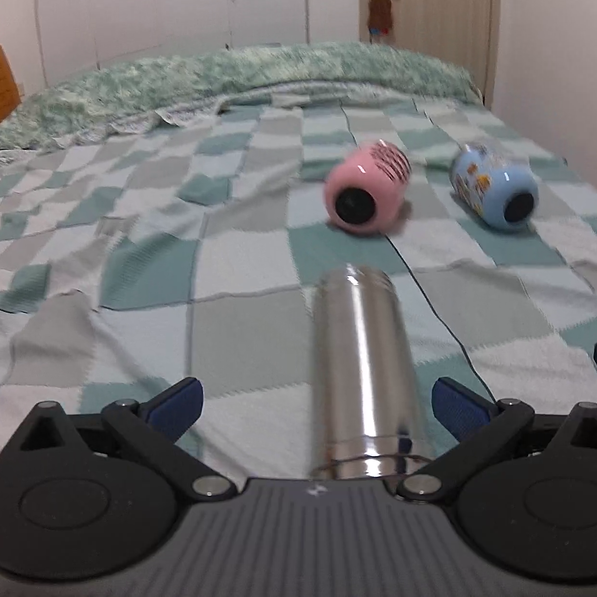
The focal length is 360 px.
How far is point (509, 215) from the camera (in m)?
0.372
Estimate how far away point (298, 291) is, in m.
0.315
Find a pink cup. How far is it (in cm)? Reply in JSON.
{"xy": [367, 186], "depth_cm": 34.7}
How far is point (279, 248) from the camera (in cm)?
36.7
